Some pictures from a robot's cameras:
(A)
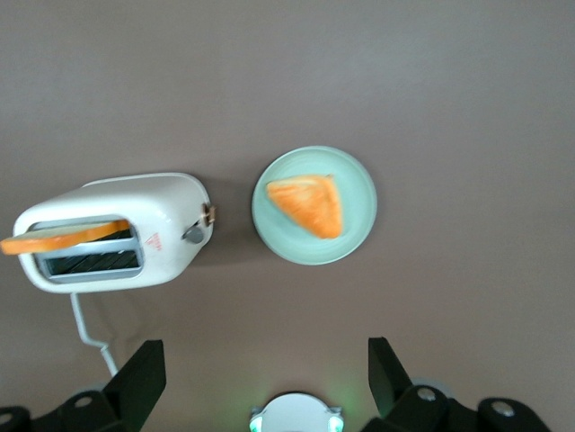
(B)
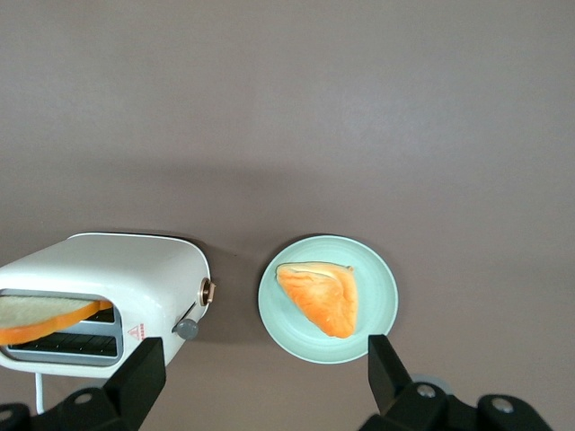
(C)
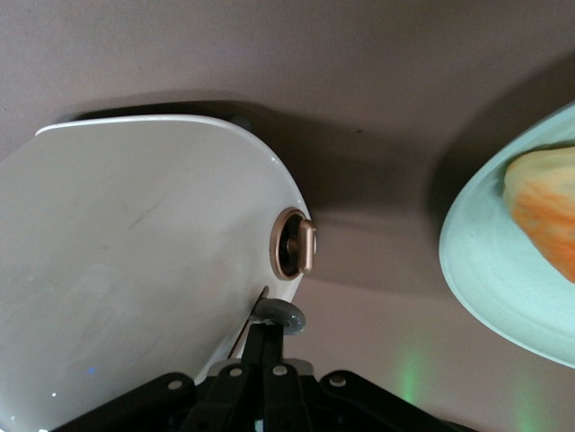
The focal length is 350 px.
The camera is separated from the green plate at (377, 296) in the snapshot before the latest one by 19.9 inches.
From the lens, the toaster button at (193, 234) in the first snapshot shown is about 17.9 inches away.
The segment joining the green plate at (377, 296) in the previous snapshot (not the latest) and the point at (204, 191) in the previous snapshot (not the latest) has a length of 11.6 inches.
